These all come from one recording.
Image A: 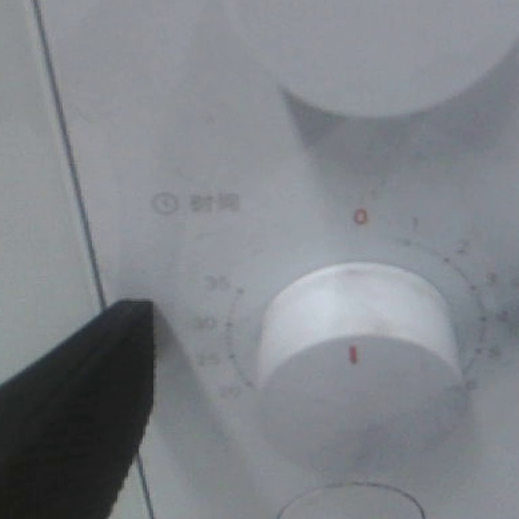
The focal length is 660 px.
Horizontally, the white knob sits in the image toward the right.
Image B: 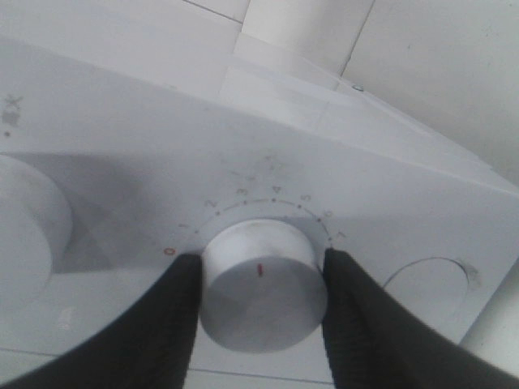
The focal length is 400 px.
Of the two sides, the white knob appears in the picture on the left.
